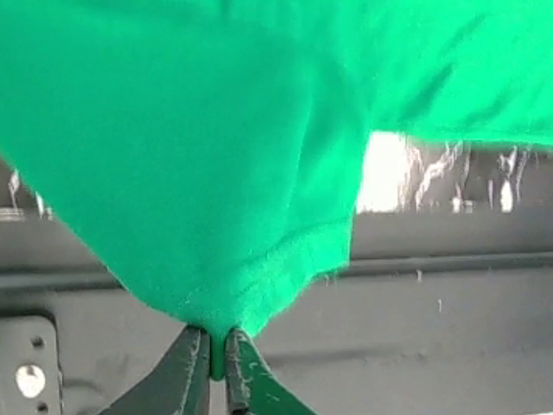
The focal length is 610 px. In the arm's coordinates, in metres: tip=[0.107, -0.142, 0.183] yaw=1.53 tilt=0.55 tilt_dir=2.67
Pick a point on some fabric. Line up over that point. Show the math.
Fabric: at (241, 120)
Where the gripper would land: (136, 181)
Offset right in the picture ≈ 0.045 m
Offset up in the picture ≈ 0.034 m
Picture right, in the arm's axes = (cos(yaw), sin(yaw)) = (cos(1.53), sin(1.53)) = (0.041, 0.999)
Picture up, in the arm's axes = (-sin(yaw), cos(yaw)) = (-0.999, 0.041)
Move = offset right * picture right + offset up * picture up = 0.045 * (0.041, 0.999) + 0.034 * (-0.999, 0.041) = (-0.032, 0.046) m
New position = tip + move = (0.107, -0.142) + (-0.032, 0.046) = (0.075, -0.096) m
Length of the move = sqrt((-0.032)^2 + 0.046^2) = 0.056 m
Lined up before the move (within 0.02 m)? 0.056 >= 0.02, so no
